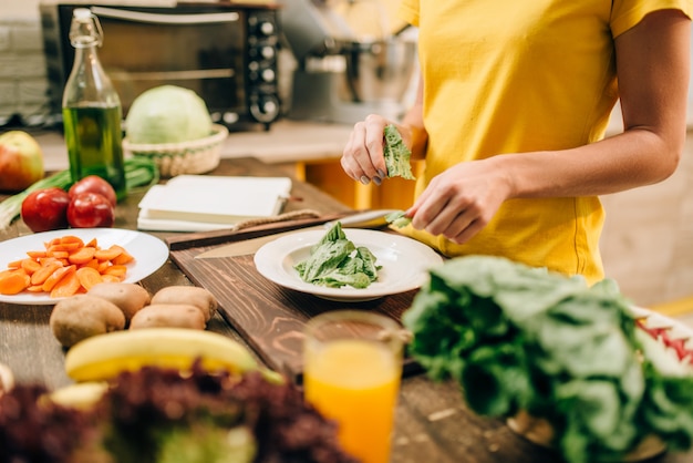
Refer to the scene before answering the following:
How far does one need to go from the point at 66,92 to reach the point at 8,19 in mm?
1196

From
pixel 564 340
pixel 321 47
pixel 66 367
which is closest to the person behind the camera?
pixel 564 340

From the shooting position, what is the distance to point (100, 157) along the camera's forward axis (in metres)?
1.60

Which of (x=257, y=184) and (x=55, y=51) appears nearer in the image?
(x=257, y=184)

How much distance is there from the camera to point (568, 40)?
1082mm

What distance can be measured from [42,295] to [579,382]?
856 millimetres

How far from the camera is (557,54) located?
110cm

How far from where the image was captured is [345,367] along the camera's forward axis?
600mm

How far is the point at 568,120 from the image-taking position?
1.15 m

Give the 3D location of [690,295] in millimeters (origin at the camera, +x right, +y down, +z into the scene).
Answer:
(1780, 330, 3197)

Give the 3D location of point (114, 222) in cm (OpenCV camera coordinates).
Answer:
(-56, -2, 149)

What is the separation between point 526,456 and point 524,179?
1.54 ft

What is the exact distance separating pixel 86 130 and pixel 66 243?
1.72 feet

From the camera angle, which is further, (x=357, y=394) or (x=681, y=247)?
(x=681, y=247)

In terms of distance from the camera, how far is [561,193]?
1.05 meters

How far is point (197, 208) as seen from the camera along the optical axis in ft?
4.82

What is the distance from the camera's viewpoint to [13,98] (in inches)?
99.7

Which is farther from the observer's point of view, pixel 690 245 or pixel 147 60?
pixel 690 245

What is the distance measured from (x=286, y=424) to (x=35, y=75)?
2499mm

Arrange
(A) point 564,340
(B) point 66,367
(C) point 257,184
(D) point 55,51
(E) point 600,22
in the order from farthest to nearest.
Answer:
(D) point 55,51
(C) point 257,184
(E) point 600,22
(B) point 66,367
(A) point 564,340

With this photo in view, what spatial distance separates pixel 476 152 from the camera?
1.25m

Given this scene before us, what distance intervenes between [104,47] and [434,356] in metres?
2.00

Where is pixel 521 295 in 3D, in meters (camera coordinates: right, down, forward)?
(0.17, 0.06, 0.60)
